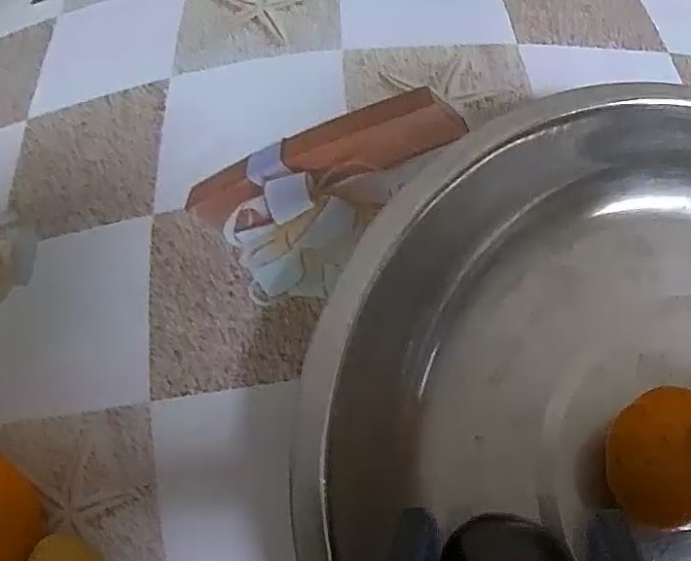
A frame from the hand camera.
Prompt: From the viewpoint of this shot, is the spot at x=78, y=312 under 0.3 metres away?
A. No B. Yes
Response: B

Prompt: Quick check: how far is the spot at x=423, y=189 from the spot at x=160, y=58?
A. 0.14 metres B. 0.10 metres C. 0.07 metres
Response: A

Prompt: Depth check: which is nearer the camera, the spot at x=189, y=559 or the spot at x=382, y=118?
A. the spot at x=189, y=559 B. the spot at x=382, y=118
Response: A

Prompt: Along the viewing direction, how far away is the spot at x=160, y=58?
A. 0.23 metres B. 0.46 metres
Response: A

